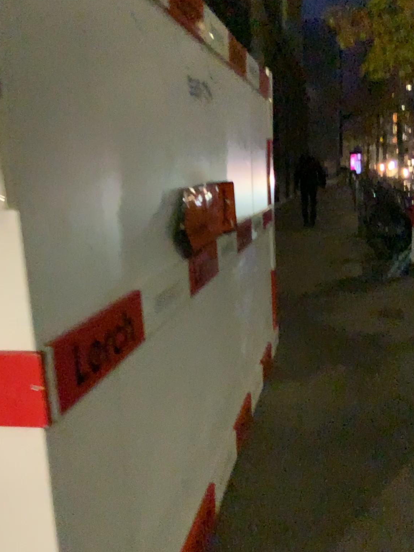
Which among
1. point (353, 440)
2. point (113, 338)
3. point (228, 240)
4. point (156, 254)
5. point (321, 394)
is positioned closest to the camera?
point (113, 338)

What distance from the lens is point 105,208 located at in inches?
54.6

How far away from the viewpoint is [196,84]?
2.34m

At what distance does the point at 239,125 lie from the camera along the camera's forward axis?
127 inches

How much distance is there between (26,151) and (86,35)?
424 mm

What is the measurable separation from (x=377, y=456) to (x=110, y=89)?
2.25m

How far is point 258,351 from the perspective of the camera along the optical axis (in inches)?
178

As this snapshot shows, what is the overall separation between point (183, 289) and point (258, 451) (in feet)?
4.22

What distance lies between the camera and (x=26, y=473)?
44.5 inches

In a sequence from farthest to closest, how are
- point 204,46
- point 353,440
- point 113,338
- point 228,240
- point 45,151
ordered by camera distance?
1. point 228,240
2. point 353,440
3. point 204,46
4. point 113,338
5. point 45,151

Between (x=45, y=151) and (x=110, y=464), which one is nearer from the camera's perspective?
(x=45, y=151)

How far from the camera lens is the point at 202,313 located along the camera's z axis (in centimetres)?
248

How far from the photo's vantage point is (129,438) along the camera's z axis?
1576 millimetres

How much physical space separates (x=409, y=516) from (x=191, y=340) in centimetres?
119

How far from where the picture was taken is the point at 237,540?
2.24 metres

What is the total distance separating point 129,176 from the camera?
1.63m

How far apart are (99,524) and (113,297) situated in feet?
1.86

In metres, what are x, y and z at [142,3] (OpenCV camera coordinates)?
(-0.19, -0.81, 1.70)

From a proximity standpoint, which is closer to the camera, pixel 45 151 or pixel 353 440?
pixel 45 151

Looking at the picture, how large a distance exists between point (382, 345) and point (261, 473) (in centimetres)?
218

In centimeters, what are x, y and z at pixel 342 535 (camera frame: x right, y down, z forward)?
(54, 103, 226)

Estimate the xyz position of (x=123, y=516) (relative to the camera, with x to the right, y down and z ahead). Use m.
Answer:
(-0.22, 0.64, 1.50)

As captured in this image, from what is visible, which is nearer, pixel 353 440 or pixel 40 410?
pixel 40 410
